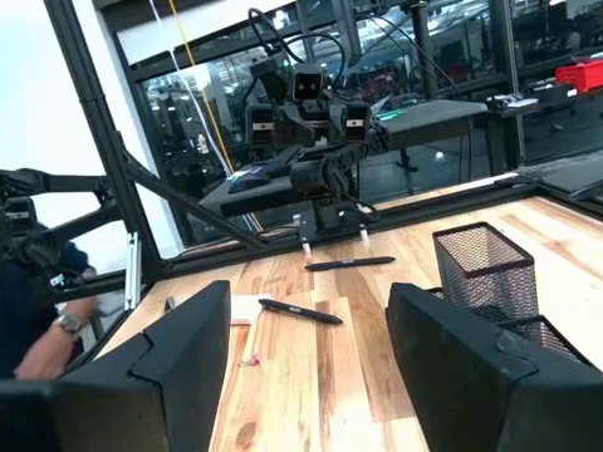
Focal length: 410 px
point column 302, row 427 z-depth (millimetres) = 351
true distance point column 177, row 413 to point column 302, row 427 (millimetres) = 323
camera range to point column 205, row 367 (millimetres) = 78
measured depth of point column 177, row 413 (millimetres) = 63
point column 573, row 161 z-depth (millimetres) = 3311
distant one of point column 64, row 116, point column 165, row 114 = point column 165, row 114
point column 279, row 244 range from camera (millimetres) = 776
